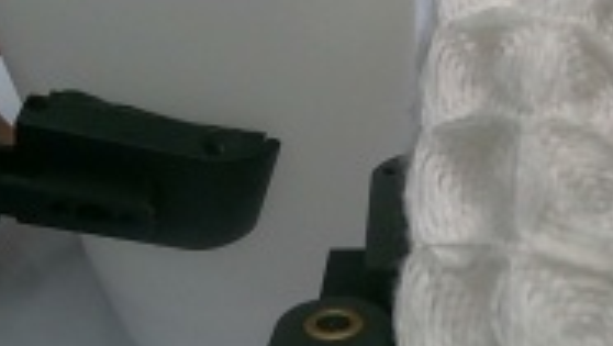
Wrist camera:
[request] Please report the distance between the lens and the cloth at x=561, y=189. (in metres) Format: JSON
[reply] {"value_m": 0.069}
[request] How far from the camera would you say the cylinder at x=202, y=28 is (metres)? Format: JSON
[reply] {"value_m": 0.131}
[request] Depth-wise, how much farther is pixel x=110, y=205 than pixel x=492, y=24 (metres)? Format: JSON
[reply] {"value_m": 0.060}
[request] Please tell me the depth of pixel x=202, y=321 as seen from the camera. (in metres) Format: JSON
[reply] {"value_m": 0.177}
